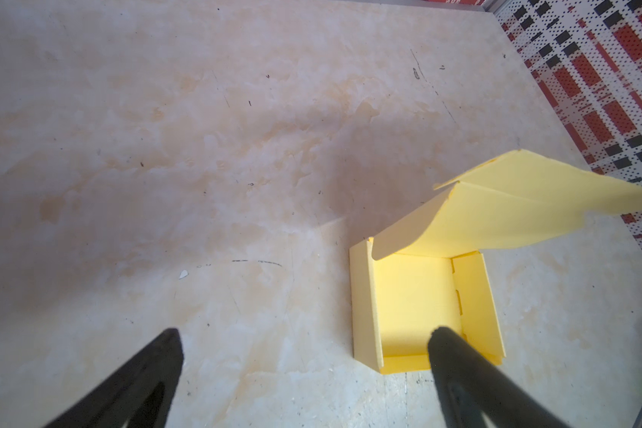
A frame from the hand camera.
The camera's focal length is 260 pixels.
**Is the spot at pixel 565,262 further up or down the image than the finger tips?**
up

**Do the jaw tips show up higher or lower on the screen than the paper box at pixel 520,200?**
lower

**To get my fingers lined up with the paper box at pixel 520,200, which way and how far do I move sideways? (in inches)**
right: 6.1 inches

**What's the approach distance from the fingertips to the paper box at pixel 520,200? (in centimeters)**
roughly 10.0 centimeters

